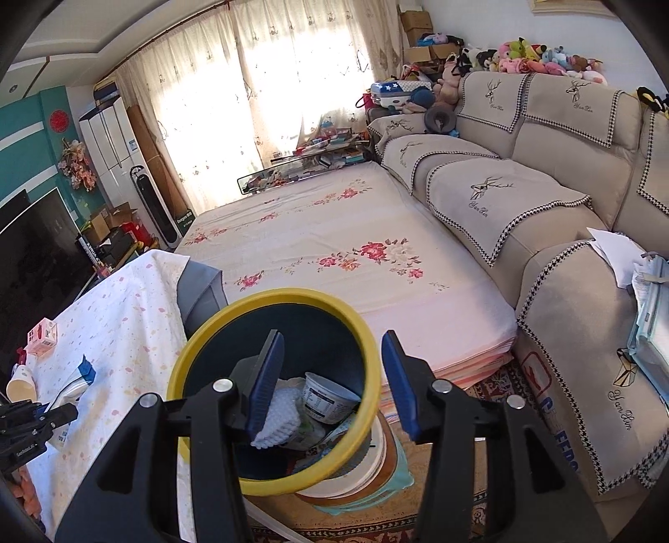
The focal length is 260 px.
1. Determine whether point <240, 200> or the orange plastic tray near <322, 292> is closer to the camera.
I don't see the orange plastic tray anywhere in the frame.
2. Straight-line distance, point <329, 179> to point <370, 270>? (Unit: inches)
49.6in
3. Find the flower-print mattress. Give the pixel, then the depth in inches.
<356, 259>, 44.2in
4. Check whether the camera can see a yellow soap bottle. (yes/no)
no
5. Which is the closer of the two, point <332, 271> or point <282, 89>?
point <332, 271>
